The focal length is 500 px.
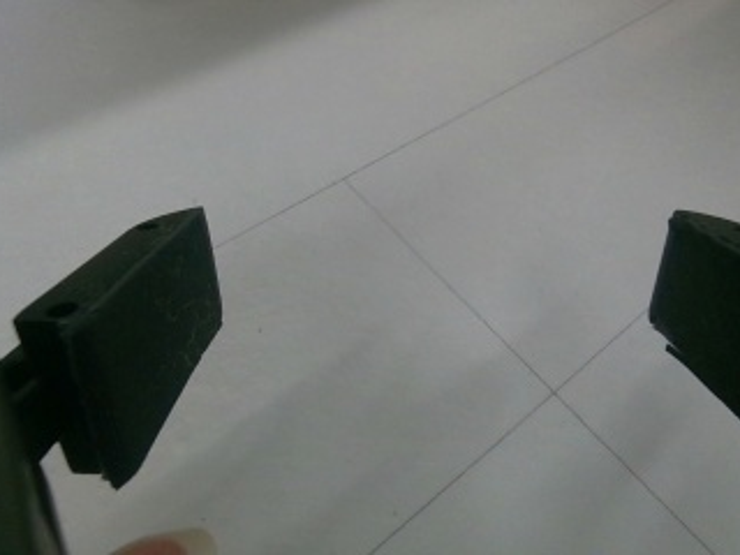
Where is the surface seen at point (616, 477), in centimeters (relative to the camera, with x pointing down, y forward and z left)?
(4.7, 11.4, -5.8)

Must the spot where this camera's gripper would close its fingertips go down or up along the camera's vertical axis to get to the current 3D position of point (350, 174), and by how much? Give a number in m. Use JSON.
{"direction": "up", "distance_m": 0.030}

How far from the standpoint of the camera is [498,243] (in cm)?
15.2

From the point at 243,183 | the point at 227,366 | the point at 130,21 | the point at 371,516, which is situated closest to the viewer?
the point at 371,516

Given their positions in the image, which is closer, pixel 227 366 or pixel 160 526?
pixel 160 526

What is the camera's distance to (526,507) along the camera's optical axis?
11.1cm

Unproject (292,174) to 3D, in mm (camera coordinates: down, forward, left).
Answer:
(-34, 170, 26)

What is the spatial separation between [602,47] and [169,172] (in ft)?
0.589

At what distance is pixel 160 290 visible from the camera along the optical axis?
7.3 cm

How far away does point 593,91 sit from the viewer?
0.191 metres

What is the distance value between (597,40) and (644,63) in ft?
0.073

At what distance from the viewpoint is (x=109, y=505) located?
0.115 meters

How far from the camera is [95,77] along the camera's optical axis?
0.201 m

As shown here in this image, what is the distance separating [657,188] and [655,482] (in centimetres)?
9.8

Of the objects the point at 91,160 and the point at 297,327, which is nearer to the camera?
the point at 297,327

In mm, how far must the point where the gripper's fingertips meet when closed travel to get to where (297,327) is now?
48

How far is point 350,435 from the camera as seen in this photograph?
0.122 meters

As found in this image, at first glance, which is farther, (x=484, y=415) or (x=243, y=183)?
(x=243, y=183)

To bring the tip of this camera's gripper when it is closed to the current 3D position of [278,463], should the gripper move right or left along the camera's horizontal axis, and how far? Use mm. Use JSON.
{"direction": "left", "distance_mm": 33}

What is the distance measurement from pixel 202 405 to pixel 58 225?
0.080 m

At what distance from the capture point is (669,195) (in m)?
0.162

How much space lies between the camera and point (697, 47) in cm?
20.5

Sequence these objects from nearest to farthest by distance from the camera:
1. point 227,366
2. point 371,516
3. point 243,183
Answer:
point 371,516, point 227,366, point 243,183

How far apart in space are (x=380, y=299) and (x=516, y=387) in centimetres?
4.4

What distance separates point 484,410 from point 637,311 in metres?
0.055

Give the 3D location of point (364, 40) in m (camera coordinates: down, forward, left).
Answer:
(-0.100, 0.211, 0.002)

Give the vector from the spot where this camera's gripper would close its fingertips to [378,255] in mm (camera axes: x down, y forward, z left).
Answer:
(-2, 44, 9)
